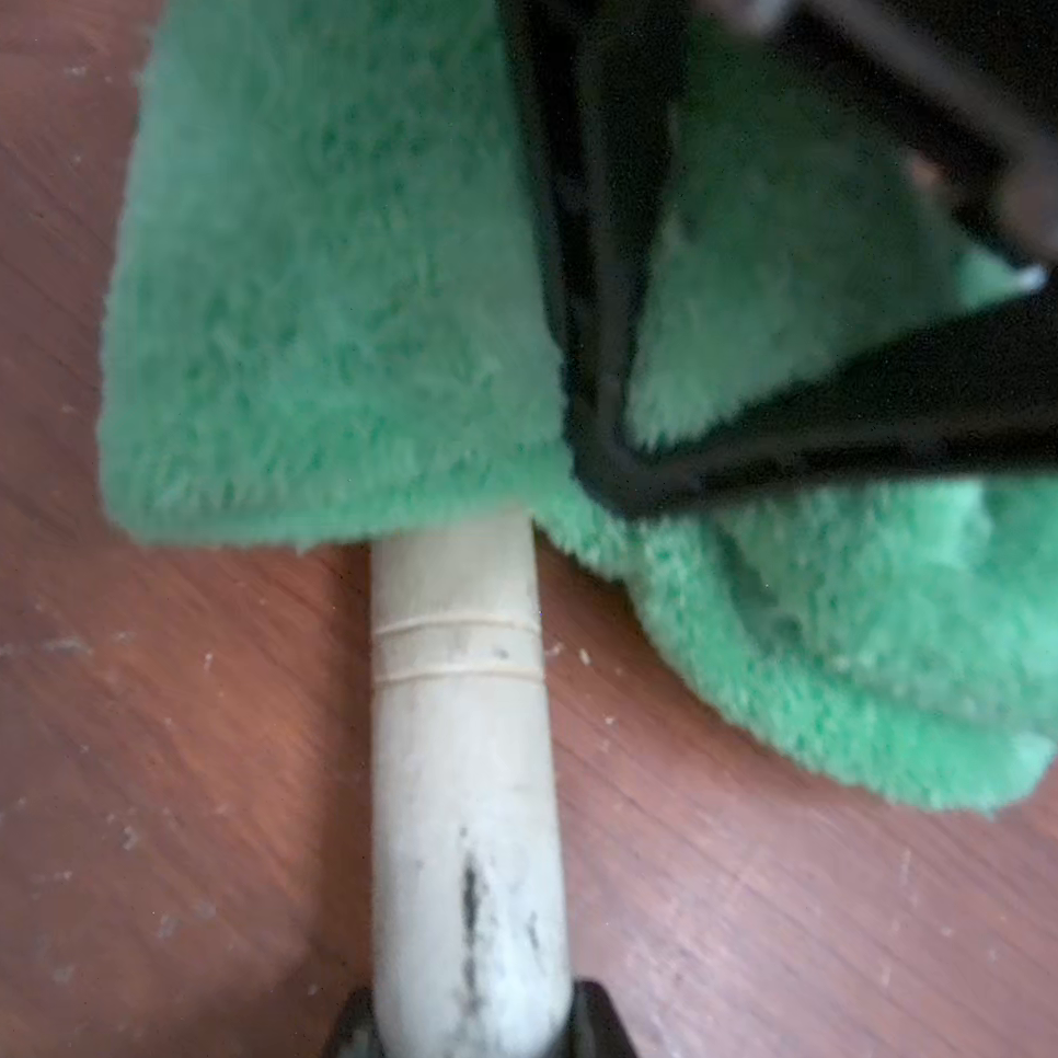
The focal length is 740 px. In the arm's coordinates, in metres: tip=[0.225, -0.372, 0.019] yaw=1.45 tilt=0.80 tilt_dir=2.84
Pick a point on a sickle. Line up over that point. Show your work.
Sickle: at (461, 802)
Going straight down, the gripper lands at: (480, 1008)
Gap right in the image ~ -0.005 m
Gap up in the image ~ 0.023 m
Image right, in the arm's axes = (cos(yaw), sin(yaw)) = (cos(1.45), sin(1.45)) = (0.121, 0.993)
Image up, in the arm's axes = (-sin(yaw), cos(yaw)) = (-0.993, 0.121)
Move = gap right * image right + gap up * image up = -0.005 * (0.121, 0.993) + 0.023 * (-0.993, 0.121) = (-0.023, -0.002) m
Goal = tip + move = (0.225, -0.372) + (-0.023, -0.002) = (0.202, -0.374) m
Distance to move = sqrt((-0.023)**2 + (-0.002)**2) = 0.023 m
Lined up before moving (within 0.02 m)? 0.023 >= 0.02, so no
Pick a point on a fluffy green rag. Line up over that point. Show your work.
Fluffy green rag: at (334, 287)
Going straight down, the gripper lands at: (480, 1008)
Gap right in the image ~ -0.022 m
Gap up in the image ~ 0.072 m
Image right, in the arm's axes = (cos(yaw), sin(yaw)) = (cos(1.45), sin(1.45)) = (0.121, 0.993)
Image up, in the arm's axes = (-sin(yaw), cos(yaw)) = (-0.993, 0.121)
Move = gap right * image right + gap up * image up = -0.022 * (0.121, 0.993) + 0.072 * (-0.993, 0.121) = (-0.074, -0.013) m
Goal = tip + move = (0.225, -0.372) + (-0.074, -0.013) = (0.151, -0.385) m
Distance to move = sqrt((-0.074)**2 + (-0.013)**2) = 0.075 m
Lined up before moving (within 0.02 m)? 0.075 >= 0.02, so no
